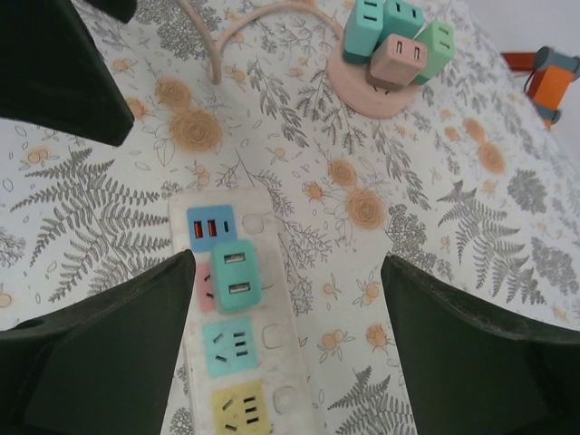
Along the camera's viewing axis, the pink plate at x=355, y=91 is 361 millimetres out.
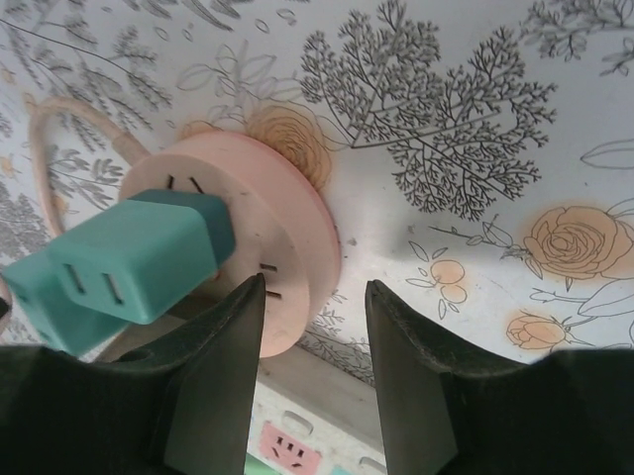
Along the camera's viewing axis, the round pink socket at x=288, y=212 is 140 millimetres out.
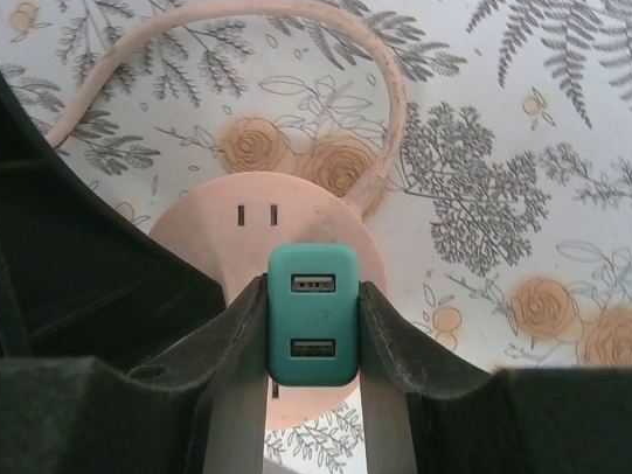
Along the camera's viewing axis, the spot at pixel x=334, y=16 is 204 millimetres out.
